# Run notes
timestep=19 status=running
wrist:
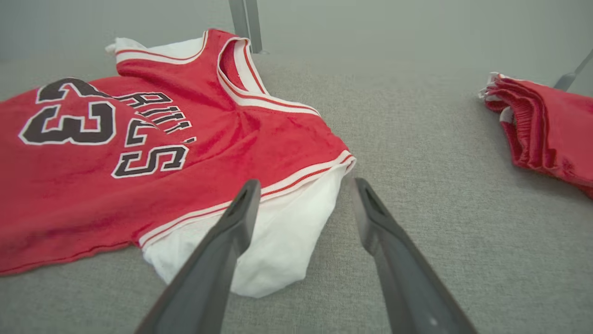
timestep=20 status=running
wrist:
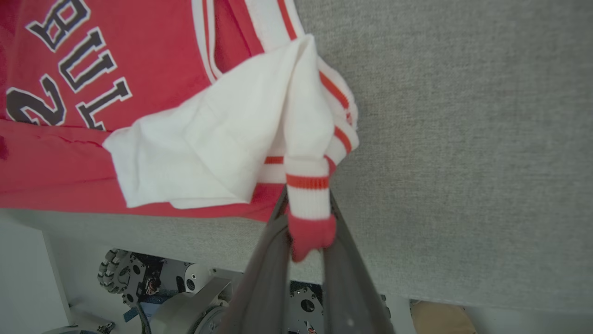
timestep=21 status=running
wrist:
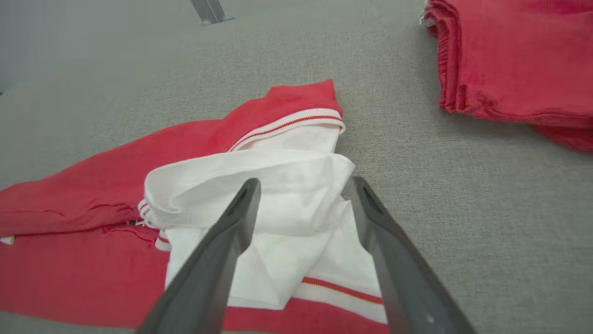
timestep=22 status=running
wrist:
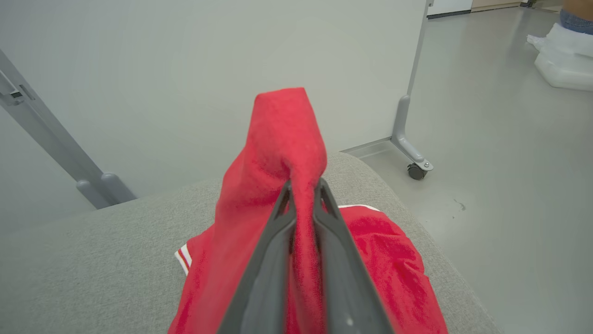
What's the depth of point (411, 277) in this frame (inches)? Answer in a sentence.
I'd estimate 8.3 inches.
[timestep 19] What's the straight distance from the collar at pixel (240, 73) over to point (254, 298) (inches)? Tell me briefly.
About 9.1 inches.
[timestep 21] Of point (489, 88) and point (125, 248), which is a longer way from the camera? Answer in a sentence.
The farther one is point (125, 248).
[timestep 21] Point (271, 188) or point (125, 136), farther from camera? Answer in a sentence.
Point (125, 136) is deeper.
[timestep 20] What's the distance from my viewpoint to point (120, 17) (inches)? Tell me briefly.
4.9 inches, roughly.
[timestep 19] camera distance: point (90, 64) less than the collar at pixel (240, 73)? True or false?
False.
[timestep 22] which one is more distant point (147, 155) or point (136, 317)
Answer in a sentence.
I think point (147, 155).
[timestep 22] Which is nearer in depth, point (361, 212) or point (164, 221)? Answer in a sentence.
That's point (361, 212).
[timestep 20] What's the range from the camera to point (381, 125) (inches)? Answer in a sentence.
Its depth is about 4.4 inches.
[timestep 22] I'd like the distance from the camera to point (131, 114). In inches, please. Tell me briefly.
Around 21.8 inches.
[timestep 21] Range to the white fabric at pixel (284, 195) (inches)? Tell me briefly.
Looks like 5.3 inches.
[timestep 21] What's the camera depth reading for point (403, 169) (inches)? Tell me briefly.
About 6.5 inches.
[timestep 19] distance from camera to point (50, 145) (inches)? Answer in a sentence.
It's 7.4 inches away.
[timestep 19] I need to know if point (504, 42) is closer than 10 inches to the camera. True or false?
False.
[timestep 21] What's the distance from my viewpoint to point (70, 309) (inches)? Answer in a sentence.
It's 7.0 inches away.
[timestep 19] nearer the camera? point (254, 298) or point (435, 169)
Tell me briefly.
Point (254, 298), I think.
